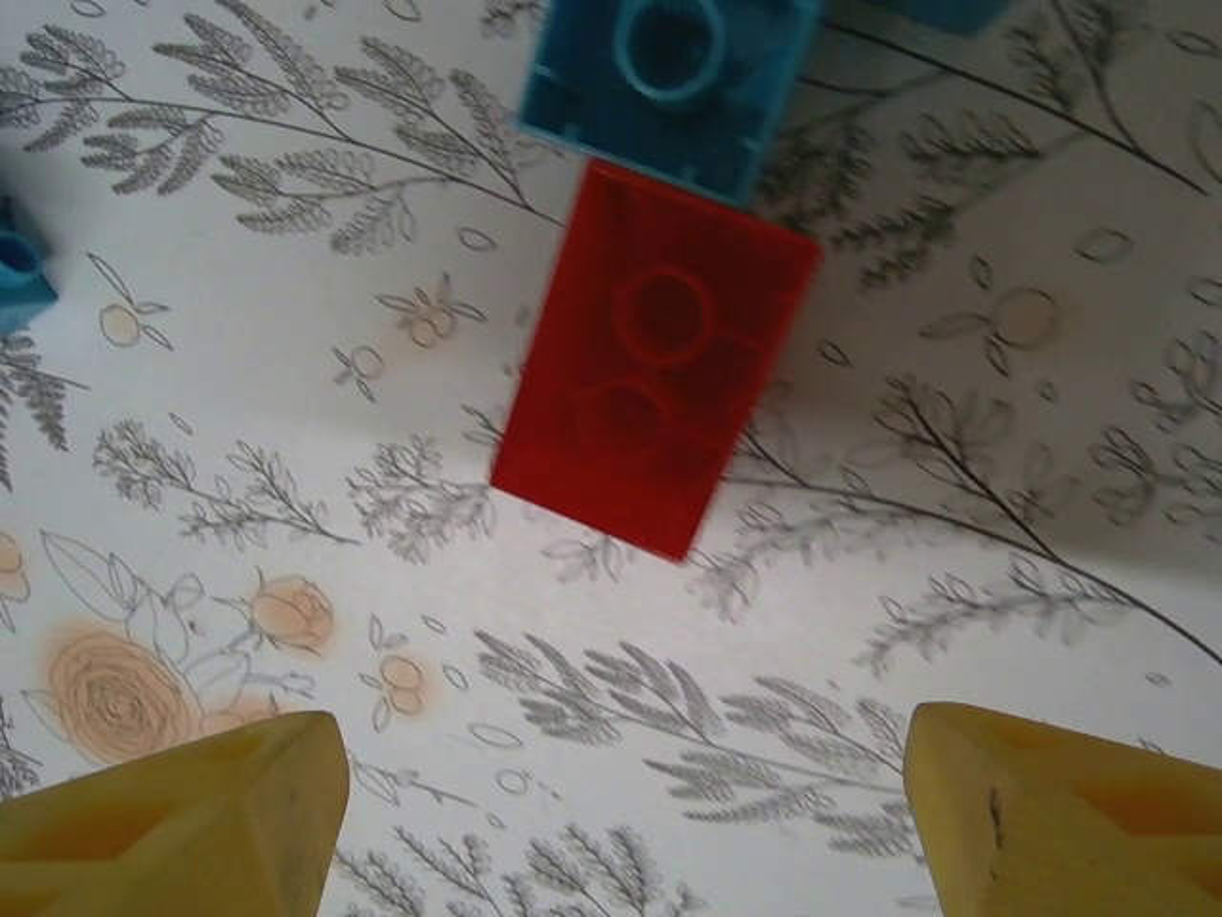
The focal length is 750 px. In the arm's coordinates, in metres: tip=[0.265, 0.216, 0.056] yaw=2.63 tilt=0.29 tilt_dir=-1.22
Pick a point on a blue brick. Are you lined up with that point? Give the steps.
Blue brick: at (669, 77)
Spot straight below the gripper: (675, 594)
Gap right in the picture ~ 0.003 m
Gap up in the picture ~ 0.081 m
Picture right, in the arm's axes = (cos(yaw), sin(yaw)) = (cos(2.63), sin(2.63)) = (-0.872, 0.490)
Picture up, in the arm's axes = (-sin(yaw), cos(yaw)) = (-0.490, -0.872)
Move = gap right * picture right + gap up * picture up = 0.003 * (-0.872, 0.490) + 0.081 * (-0.490, -0.872) = (-0.042, -0.069) m
Target = tip + move = (0.265, 0.216) + (-0.042, -0.069) = (0.223, 0.147) m
Distance to move = sqrt((-0.042)**2 + (-0.069)**2) = 0.081 m
Lined up (within 0.02 m)? 0.081 >= 0.02, so no
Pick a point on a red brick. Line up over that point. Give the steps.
Red brick: at (650, 363)
Spot straight below the gripper: (675, 594)
Gap right in the picture ~ 0.000 m
Gap up in the picture ~ 0.045 m
Picture right, in the arm's axes = (cos(yaw), sin(yaw)) = (cos(2.63), sin(2.63)) = (-0.872, 0.490)
Picture up, in the arm's axes = (-sin(yaw), cos(yaw)) = (-0.490, -0.872)
Move = gap right * picture right + gap up * picture up = 0.000 * (-0.872, 0.490) + 0.045 * (-0.490, -0.872) = (-0.022, -0.039) m
Target = tip + move = (0.265, 0.216) + (-0.022, -0.039) = (0.243, 0.177) m
Distance to move = sqrt((-0.022)**2 + (-0.039)**2) = 0.045 m
Lined up to begin with (within 0.02 m)? 0.045 >= 0.02, so no
